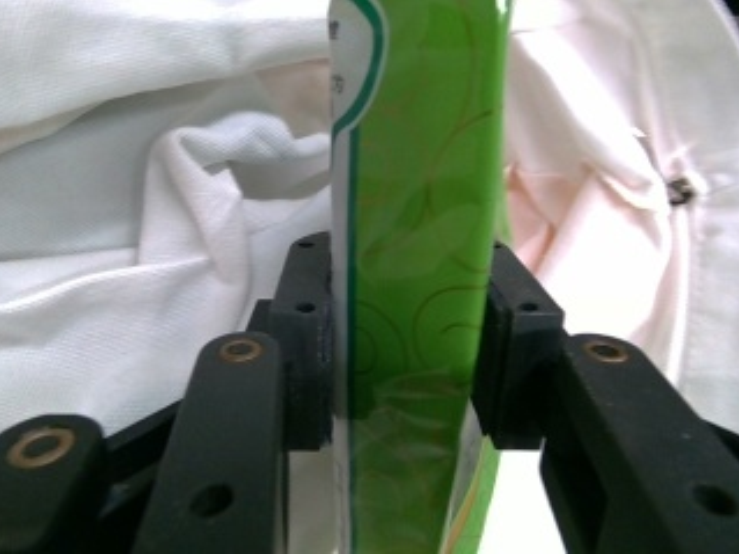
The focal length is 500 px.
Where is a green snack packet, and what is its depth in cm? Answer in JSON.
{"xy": [420, 47], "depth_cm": 6.3}
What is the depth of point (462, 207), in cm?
7.1
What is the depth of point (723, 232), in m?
0.17
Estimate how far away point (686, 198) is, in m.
0.18
